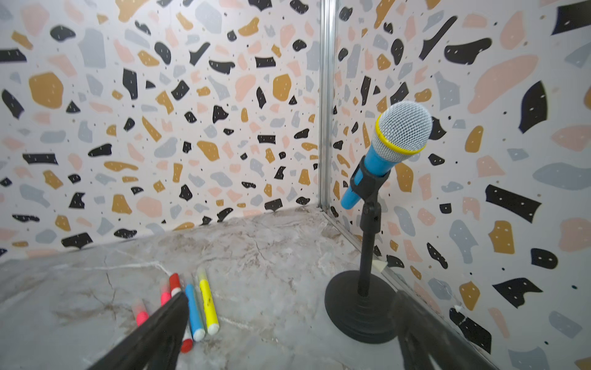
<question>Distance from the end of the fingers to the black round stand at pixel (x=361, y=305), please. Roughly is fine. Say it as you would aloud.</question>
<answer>twenty-six centimetres</answer>
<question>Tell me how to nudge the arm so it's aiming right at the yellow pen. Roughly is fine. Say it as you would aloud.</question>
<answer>thirteen centimetres left and twenty-one centimetres down</answer>
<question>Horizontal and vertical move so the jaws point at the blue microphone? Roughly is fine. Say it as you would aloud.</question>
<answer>ten centimetres right and four centimetres up</answer>
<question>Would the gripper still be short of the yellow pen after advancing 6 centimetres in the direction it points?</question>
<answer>yes</answer>
